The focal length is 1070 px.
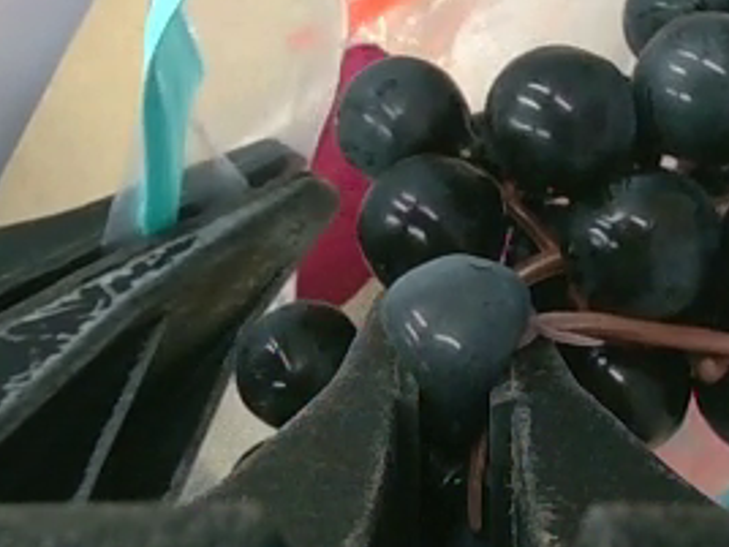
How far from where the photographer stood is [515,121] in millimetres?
129

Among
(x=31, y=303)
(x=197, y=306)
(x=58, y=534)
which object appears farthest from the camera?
(x=197, y=306)

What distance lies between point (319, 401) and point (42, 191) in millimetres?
556

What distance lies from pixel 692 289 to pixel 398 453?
0.172 feet

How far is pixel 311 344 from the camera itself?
0.146 metres

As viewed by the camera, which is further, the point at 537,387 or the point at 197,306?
the point at 197,306

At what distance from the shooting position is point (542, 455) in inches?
3.52

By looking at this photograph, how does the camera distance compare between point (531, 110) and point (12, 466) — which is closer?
point (531, 110)

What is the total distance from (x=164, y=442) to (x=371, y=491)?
10.5cm

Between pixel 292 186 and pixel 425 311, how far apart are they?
0.066 metres

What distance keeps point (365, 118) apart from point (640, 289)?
0.043 metres

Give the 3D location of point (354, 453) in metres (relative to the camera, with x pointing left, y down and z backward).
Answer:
(0.001, 0.015, -0.091)

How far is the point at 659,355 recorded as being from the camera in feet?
0.423

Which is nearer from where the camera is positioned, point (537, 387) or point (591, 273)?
point (537, 387)

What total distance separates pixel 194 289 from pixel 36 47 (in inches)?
21.43

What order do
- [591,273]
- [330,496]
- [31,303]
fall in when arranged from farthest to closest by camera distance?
1. [31,303]
2. [591,273]
3. [330,496]

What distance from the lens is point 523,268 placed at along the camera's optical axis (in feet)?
0.436

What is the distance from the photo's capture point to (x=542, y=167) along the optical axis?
5.09 inches

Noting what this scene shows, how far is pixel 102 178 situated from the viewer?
594mm

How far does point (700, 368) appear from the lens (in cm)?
13.0

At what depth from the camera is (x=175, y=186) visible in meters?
0.161

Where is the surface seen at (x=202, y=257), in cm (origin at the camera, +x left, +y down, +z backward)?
(2.4, -0.3, -16.4)

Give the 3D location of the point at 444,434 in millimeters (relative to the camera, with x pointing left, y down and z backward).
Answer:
(-8, 16, -109)
